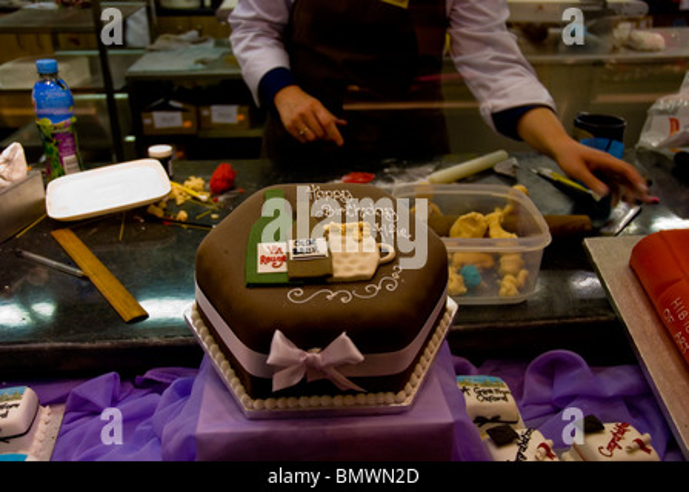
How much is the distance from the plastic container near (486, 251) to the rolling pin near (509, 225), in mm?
About 121 millimetres apart.
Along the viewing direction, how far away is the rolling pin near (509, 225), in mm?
Maybe 1156 millimetres.
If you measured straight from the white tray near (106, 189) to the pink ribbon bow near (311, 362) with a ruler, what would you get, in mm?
About 620 millimetres.
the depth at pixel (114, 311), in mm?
Approximately 1055 millimetres.
